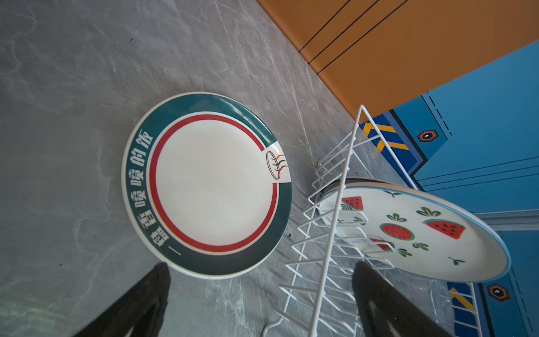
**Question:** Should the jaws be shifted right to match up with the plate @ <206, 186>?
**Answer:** No.

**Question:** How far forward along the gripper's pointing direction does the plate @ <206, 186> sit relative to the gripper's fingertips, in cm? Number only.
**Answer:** 12.9

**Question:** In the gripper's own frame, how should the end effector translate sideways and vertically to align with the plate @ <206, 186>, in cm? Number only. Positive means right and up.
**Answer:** (-6.4, -3.4)

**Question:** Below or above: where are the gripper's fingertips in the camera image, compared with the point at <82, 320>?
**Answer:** Above.

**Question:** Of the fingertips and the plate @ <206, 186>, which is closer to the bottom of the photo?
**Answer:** The fingertips.

